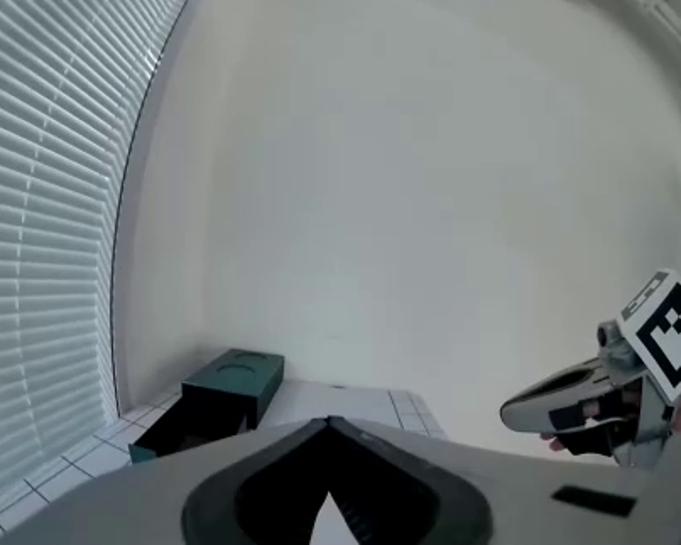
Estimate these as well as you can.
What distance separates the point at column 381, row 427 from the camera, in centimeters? 9
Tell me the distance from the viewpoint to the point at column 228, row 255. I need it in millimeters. 629
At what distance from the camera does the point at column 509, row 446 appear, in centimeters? 62
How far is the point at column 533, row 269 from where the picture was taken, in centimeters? 65
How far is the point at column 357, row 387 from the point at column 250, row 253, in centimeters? 44
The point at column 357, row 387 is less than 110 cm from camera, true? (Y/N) Y.
